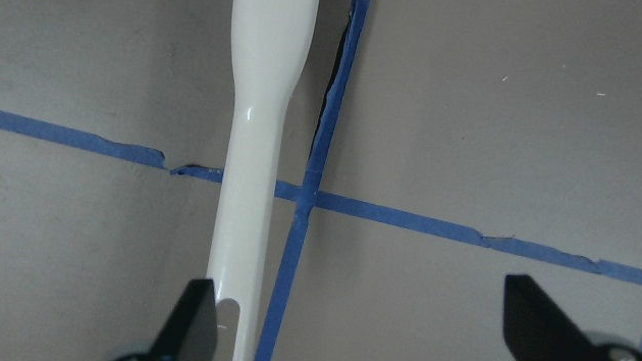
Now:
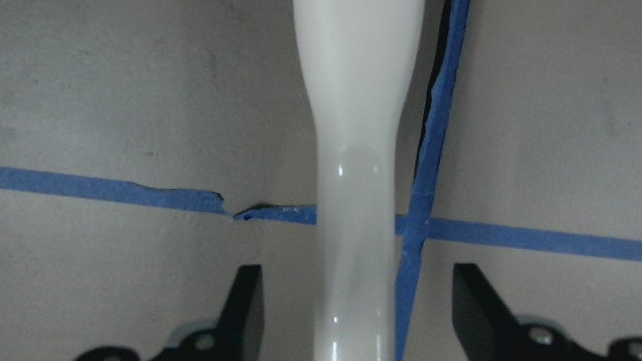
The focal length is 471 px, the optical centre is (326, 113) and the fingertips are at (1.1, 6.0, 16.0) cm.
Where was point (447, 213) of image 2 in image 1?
[330, 188]
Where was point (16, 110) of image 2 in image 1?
[17, 67]
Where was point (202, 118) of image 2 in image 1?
[158, 93]
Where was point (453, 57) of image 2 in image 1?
[345, 73]
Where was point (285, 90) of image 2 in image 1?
[223, 81]
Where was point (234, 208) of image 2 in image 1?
[172, 165]
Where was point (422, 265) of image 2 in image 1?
[308, 227]
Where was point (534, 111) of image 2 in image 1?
[397, 120]
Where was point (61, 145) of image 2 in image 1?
[47, 99]
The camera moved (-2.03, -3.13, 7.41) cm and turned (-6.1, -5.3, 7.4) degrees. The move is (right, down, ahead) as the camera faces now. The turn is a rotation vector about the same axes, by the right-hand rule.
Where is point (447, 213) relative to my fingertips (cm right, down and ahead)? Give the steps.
Match in image 1: (330, 188)
Lens distortion: small
With the camera's turn undone = (330, 188) rotated by (6.1, 5.3, -7.4) degrees = (380, 134)
Shift in y = 134 − 213 = -79 px
Pixels from centre = 134 − 113 = 21 px
Depth = (focal length × move down − pixels from centre × move ahead) ÷ shift = (471 × (-3.13) − 21 × 7.41) ÷ (-79) = (-1474.23 − 155.61) ÷ (-79) = -1629.84 ÷ (-79) = 20.6 cm
Right of the camera = (x − centre x) × depth ÷ focal length = (447 − 326) × 20.6 ÷ 471 = 5.3 cm
Down from the camera = (y − centre y) × depth ÷ focal length = (213 − 113) × 20.6 ÷ 471 = 4.4 cm
Offset = (right, down, depth) − fingertips = (5.3, 4.4, 20.6) − (1.1, 6.0, 16.0) = (4.2, -1.6, 4.6) cm
Would the fingertips close on that exact spot? no
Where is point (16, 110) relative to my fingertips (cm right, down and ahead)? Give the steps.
Match in image 1: (17, 67)
Lens distortion: small
With the camera's turn undone = (17, 67) rotated by (6.1, 5.3, -7.4) degrees = (67, 56)
Shift in y = 56 − 110 = -54 px
Pixels from centre = 56 − 113 = -57 px
Depth = (focal length × move down − pixels from centre × move ahead) ÷ shift = (471 × (-3.13) − (-57) × 7.41) ÷ (-54) = (-1474.23 − (-422.37)) ÷ (-54) = -1051.86 ÷ (-54) = 19.5 cm
Right of the camera = (x − centre x) × depth ÷ focal length = (16 − 326) × 19.5 ÷ 471 = -12.8 cm
Down from the camera = (y − centre y) × depth ÷ focal length = (110 − 113) × 19.5 ÷ 471 = -0.1 cm
Offset = (right, down, depth) − fingertips = (-12.8, -0.1, 19.5) − (1.1, 6.0, 16.0) = (-13.9, -6.1, 3.5) cm
Would the fingertips close on that exact spot? no
